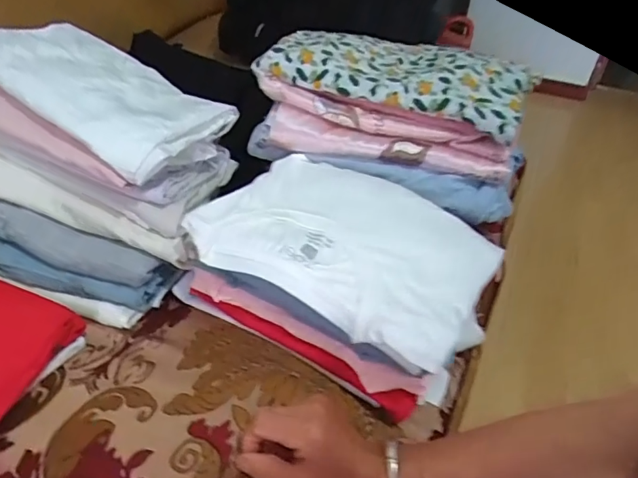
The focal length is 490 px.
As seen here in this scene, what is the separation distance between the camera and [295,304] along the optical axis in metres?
0.45

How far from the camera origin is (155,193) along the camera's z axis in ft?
1.78

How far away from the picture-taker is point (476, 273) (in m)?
0.47

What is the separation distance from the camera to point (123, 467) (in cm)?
39.1

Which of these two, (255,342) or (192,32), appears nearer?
(255,342)

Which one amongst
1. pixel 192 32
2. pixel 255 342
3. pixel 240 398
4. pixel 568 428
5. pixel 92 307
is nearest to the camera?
pixel 568 428

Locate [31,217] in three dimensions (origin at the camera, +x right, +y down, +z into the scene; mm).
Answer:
(-322, -24, 547)

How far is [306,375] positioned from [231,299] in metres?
0.11

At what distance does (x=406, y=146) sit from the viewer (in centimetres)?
57.4

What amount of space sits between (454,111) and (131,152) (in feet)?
1.15

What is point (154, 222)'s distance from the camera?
1.792 feet

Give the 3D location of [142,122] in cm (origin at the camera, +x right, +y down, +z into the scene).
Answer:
(-18.9, -12.4, 52.1)

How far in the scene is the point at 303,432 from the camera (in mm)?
376

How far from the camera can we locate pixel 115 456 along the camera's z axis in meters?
0.40

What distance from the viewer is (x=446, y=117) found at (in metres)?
0.55

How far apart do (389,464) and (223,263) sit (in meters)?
0.23

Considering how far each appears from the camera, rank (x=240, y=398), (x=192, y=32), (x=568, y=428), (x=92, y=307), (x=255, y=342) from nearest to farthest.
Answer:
(x=568, y=428)
(x=240, y=398)
(x=255, y=342)
(x=92, y=307)
(x=192, y=32)

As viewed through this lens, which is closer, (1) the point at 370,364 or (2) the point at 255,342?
(1) the point at 370,364

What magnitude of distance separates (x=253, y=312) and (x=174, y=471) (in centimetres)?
16.2

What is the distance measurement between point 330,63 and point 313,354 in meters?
0.35

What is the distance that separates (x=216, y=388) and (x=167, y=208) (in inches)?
8.35

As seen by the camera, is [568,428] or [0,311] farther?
[0,311]

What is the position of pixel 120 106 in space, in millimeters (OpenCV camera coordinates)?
(-218, -146, 535)
